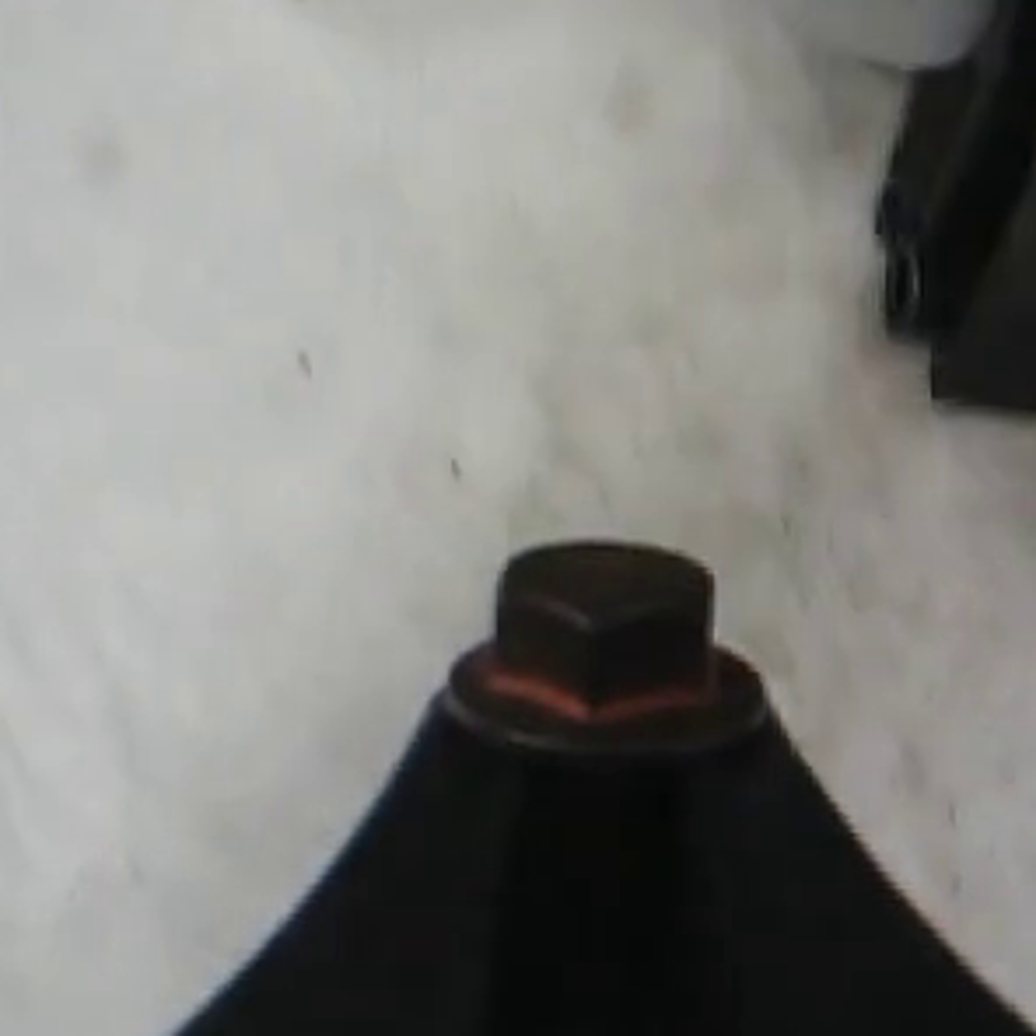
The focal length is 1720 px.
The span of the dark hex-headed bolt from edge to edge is 0.013 metres.
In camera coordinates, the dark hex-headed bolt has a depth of 0.101 metres.
